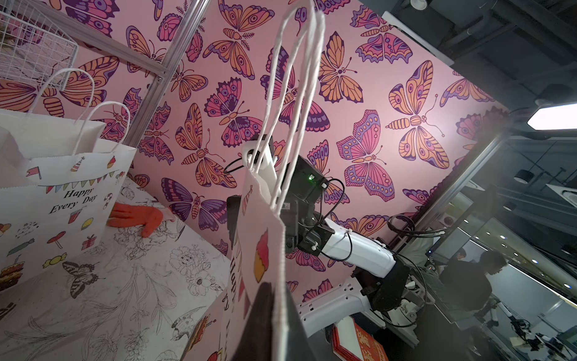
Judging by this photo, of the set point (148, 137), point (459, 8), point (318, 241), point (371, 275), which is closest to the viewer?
point (318, 241)

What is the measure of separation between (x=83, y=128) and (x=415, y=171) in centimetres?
89.4

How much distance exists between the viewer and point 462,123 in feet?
2.205

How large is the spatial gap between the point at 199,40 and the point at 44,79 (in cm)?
43.1

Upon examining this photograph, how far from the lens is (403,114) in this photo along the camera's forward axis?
684 mm

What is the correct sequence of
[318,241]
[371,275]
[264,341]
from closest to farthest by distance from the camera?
[264,341]
[318,241]
[371,275]

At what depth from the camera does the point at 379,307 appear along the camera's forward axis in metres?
0.470

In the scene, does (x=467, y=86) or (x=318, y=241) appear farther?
(x=467, y=86)

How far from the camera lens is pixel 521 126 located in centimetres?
58.6

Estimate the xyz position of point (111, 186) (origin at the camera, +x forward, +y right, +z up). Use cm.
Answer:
(43.7, -39.0, -1.2)

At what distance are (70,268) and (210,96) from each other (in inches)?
22.90

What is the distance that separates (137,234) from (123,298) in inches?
7.65

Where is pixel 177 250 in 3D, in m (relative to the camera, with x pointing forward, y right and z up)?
(0.640, -0.353, -0.205)

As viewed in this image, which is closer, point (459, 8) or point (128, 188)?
point (128, 188)

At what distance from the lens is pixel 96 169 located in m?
0.372

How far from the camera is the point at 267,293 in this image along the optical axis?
0.260ft

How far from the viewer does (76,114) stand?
55.0cm

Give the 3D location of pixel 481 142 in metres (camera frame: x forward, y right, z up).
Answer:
(0.666, 0.580, 0.109)

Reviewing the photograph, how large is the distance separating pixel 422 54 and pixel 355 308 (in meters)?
0.697

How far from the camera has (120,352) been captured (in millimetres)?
377

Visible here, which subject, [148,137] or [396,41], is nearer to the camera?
[396,41]

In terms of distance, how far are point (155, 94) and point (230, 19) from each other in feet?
1.170

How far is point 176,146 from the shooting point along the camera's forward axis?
30.02 inches
